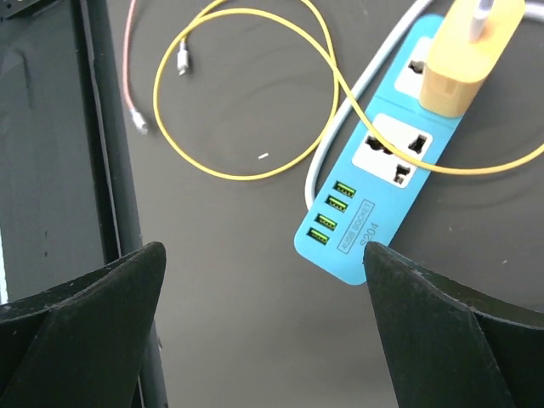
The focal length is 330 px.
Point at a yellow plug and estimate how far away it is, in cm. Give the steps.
Position in the image: (460, 63)
Opposite edges: (437, 33), (494, 65)
Span in pixels = sqrt((494 - 437)^2 + (65 - 33)^2) = 65 px
Physical span: about 2.8 cm
Distance = focal length * physical span / span in pixels = 330 * 2.8 / 65 = 14.2 cm
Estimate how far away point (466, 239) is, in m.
0.20
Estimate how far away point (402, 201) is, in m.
0.18
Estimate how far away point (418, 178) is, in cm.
18.3
